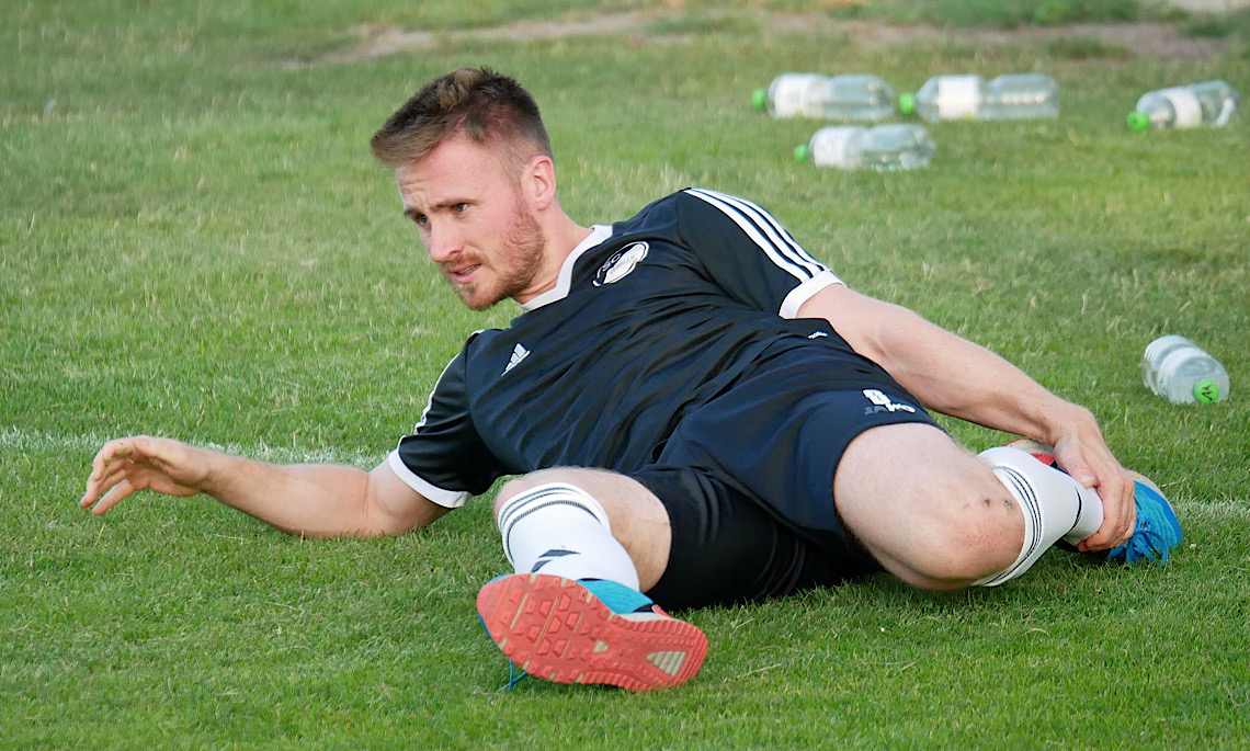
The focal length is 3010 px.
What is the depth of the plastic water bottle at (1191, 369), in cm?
1112.5
